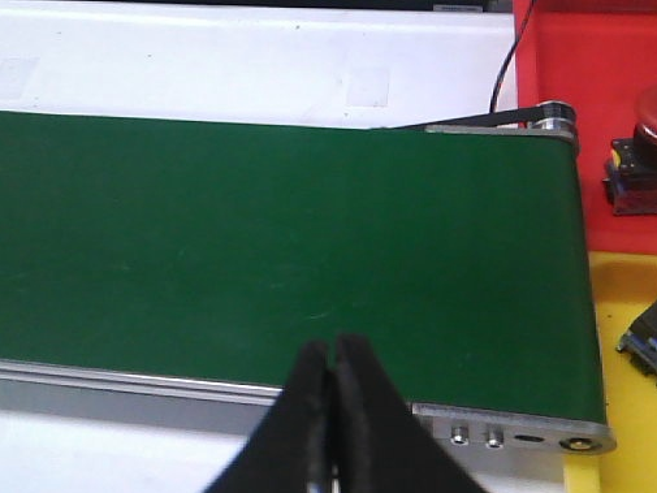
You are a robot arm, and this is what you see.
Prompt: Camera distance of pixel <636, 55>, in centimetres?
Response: 45.7 cm or so.

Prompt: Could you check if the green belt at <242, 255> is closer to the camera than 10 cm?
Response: no

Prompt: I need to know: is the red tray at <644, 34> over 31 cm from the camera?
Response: yes

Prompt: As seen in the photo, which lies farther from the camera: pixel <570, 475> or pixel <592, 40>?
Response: My answer is pixel <592, 40>.

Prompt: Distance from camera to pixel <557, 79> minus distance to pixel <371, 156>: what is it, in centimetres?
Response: My estimate is 11.3 cm.

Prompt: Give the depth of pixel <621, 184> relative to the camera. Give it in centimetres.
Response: 36.3 cm.

